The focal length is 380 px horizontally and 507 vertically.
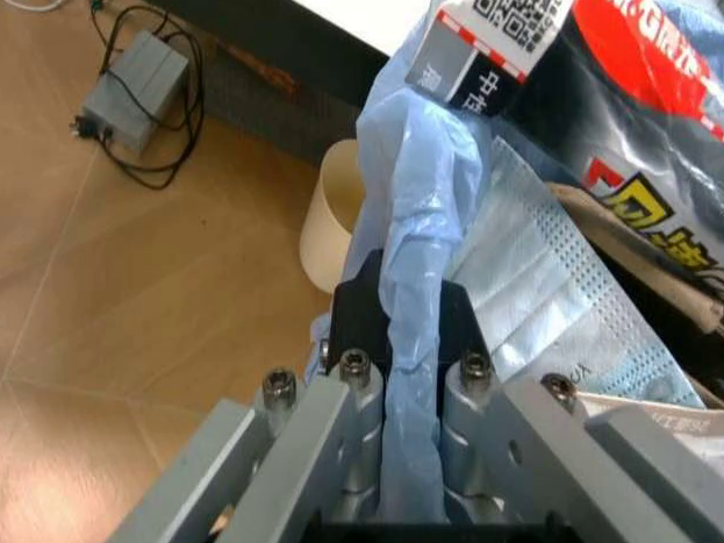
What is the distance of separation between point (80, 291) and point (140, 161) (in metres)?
0.269

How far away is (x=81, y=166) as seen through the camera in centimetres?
83.3

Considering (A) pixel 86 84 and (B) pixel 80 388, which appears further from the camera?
(A) pixel 86 84

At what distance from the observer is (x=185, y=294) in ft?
2.747

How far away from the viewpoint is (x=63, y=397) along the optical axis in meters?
0.683

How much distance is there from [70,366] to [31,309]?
0.359 ft

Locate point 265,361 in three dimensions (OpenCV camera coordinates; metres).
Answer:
(-0.219, 0.153, 0.860)

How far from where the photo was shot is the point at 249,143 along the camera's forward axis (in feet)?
3.444

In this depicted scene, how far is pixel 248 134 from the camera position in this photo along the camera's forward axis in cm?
105.7

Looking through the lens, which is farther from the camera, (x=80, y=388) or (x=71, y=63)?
(x=71, y=63)

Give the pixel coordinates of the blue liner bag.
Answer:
[418,285]

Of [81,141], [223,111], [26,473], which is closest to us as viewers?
[26,473]

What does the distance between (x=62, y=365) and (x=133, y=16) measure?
0.720m

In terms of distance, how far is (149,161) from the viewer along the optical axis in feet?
2.969

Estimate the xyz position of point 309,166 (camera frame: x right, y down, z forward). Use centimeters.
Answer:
(-15.3, -23.2, 111.6)

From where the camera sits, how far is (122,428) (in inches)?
27.78

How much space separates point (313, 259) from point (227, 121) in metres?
0.401

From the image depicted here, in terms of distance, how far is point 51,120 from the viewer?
0.839 meters
